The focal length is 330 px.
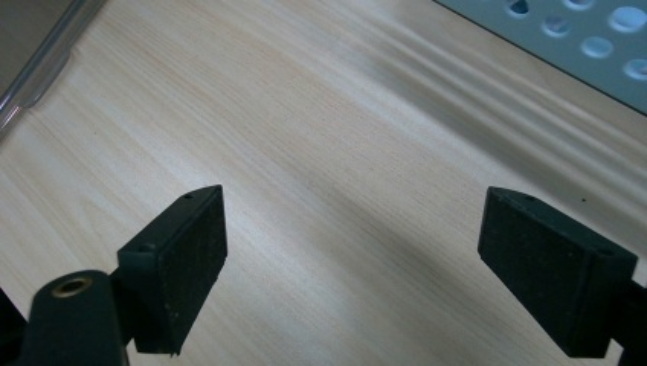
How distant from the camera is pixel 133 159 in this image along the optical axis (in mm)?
173

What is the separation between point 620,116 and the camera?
0.423 feet

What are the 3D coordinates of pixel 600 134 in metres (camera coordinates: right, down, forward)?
(0.109, -0.019, 0.129)

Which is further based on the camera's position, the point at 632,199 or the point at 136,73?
the point at 136,73

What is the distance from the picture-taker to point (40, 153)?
0.616ft

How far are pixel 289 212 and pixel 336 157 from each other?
0.033 m

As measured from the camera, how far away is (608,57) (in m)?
0.114

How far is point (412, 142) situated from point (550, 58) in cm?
6.3

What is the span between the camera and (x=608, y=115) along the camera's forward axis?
5.11 inches

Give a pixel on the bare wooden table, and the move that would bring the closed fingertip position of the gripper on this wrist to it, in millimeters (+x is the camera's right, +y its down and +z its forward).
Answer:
(321, 138), offset (-10, -27, 41)

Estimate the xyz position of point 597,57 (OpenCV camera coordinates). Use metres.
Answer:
(0.097, -0.044, 0.117)

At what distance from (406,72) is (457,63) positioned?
0.071 feet

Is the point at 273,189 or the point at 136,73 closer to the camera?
the point at 273,189

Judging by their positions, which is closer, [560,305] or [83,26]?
[560,305]

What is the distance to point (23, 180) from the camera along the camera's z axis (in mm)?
187

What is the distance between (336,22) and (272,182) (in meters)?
0.084

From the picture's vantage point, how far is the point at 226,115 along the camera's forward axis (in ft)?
0.544

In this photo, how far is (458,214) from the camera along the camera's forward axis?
0.136 metres
